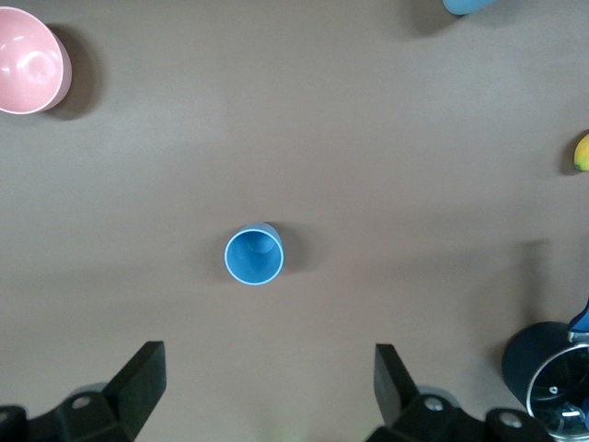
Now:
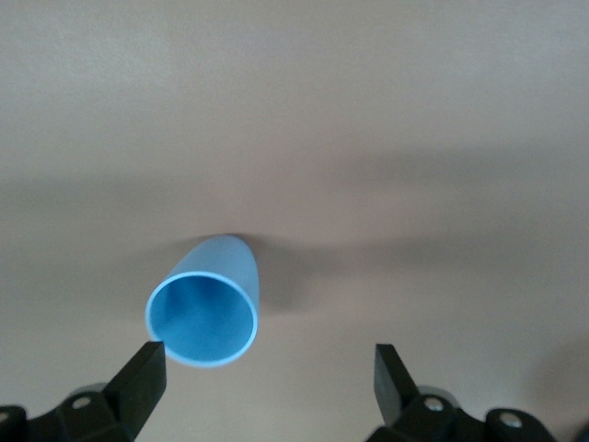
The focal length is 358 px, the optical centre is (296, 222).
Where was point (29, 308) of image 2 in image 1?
[142, 278]
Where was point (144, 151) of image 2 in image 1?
[215, 176]
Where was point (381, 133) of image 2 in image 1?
[347, 157]
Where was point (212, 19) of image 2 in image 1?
[252, 104]
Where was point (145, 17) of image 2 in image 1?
[217, 106]
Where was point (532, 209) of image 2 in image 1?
[442, 195]
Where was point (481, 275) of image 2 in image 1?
[419, 239]
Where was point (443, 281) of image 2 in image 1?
[395, 244]
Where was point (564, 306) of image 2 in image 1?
[475, 257]
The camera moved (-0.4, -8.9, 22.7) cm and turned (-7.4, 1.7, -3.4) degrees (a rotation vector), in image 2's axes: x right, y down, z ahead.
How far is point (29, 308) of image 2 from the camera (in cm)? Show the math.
In image 1: (142, 278)
Lens distortion: small
With the camera's turn undone = (142, 278) rotated by (7.4, -1.7, 3.4) degrees = (129, 222)
Disparity in x = 129 − 29 = 100 px
Pixels from centre = 129 − 296 = -167 px
Depth = (focal length × move right − pixels from centre × move ahead) / disparity = (358 × (-0.4) − (-167) × 22.7) / 100 = (-143.2 − (-3790.9)) / 100 = 3647.7 / 100 = 36.5 cm
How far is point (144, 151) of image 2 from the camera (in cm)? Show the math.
In image 1: (215, 176)
Lens distortion: small
With the camera's turn undone = (215, 176) rotated by (7.4, -1.7, 3.4) degrees = (206, 122)
Disparity in x = 206 − 144 = 62 px
Pixels from centre = 206 − 296 = -90 px
Depth = (focal length × move right − pixels from centre × move ahead) / disparity = (358 × (-0.4) − (-90) × 22.7) / 62 = (-143.2 − (-2043)) / 62 = 1899.8 / 62 = 30.6 cm
